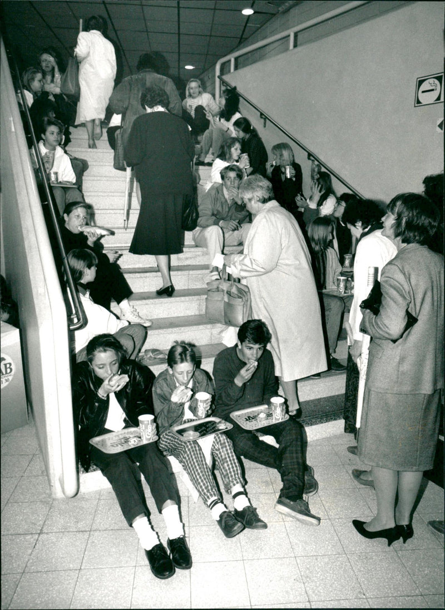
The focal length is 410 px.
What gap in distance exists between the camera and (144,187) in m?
3.41

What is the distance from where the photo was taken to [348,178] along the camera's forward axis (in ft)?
15.7

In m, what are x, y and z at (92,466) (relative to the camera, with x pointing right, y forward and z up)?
(-0.84, 2.64, -1.04)

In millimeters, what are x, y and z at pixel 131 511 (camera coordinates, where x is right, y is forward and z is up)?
(-488, 2188, -1106)

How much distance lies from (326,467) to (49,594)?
1879 millimetres

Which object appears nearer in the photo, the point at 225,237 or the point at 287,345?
the point at 287,345

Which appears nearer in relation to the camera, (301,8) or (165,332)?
(165,332)

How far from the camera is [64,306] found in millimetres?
2223

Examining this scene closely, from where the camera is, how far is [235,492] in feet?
8.09

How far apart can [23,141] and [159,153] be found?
102 cm

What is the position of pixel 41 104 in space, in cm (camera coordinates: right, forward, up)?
(-194, 438, 216)

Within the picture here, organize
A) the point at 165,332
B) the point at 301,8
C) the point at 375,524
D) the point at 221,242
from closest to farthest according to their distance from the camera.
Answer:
the point at 375,524 < the point at 165,332 < the point at 221,242 < the point at 301,8

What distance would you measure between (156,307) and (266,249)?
1385 mm

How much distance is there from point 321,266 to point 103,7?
3420 mm

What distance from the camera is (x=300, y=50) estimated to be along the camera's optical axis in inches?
201

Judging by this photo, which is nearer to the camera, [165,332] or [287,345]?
[287,345]

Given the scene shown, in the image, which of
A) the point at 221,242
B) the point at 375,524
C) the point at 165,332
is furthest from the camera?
the point at 221,242

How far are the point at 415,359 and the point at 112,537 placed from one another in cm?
189

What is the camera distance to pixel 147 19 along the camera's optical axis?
9.88 feet

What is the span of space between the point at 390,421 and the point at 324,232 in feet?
7.57

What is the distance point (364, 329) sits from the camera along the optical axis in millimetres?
2125

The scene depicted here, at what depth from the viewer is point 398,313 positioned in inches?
76.0

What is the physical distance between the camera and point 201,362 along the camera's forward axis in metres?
3.31
